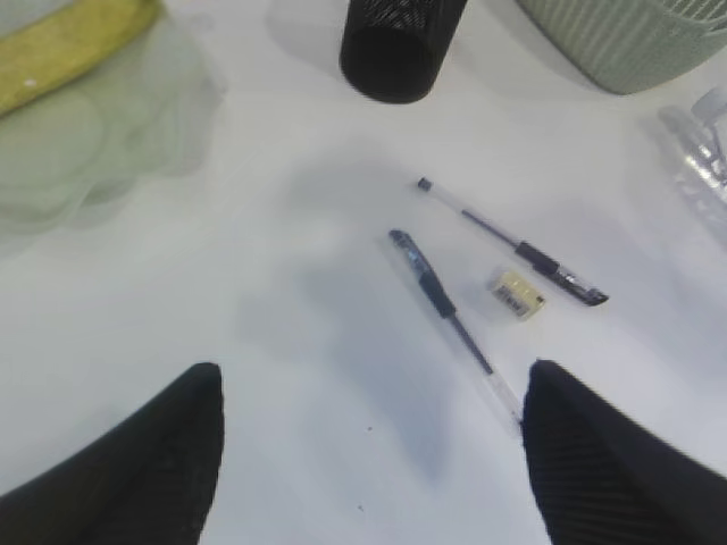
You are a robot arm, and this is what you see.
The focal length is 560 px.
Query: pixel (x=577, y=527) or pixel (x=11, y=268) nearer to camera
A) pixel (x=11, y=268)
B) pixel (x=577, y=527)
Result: B
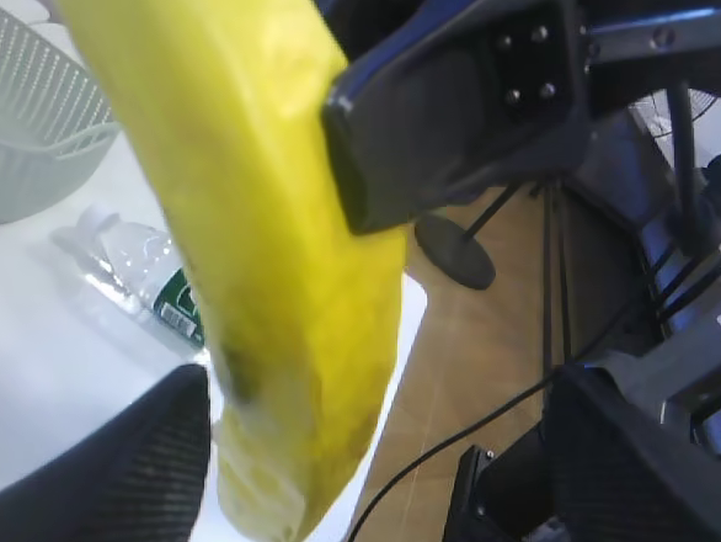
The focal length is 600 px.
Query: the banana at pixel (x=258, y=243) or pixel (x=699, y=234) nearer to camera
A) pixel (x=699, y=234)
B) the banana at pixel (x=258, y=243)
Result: B
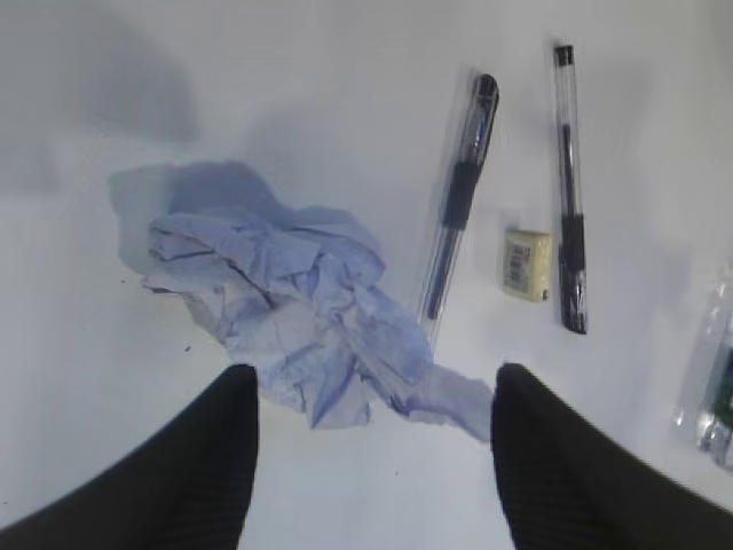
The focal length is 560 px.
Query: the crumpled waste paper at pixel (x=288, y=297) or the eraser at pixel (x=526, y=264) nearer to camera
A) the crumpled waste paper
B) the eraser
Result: A
